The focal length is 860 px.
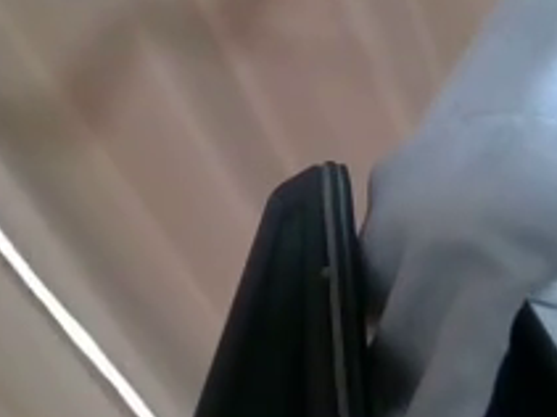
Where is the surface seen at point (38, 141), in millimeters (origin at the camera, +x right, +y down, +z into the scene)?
(-206, -58, 758)

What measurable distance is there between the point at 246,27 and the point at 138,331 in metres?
0.309

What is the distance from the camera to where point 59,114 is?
77.5 centimetres

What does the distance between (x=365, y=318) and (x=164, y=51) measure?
0.704 metres

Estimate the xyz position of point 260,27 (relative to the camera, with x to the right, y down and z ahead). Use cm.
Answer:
(-1.7, -16.8, 81.9)

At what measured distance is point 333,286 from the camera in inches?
3.77

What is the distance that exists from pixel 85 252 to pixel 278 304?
0.727 m

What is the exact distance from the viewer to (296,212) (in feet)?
0.355

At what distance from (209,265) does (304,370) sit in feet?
2.687

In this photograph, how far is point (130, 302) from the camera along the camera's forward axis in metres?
0.844

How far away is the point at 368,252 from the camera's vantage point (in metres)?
0.099

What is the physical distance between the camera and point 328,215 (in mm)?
107

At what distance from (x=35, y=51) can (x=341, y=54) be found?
292 mm

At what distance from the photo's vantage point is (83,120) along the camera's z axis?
2.584 ft

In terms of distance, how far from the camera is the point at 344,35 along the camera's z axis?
33.67 inches

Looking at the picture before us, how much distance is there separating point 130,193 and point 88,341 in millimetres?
145

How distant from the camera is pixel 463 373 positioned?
0.085 meters

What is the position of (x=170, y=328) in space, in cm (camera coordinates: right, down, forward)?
(-11.0, 12.1, 88.8)
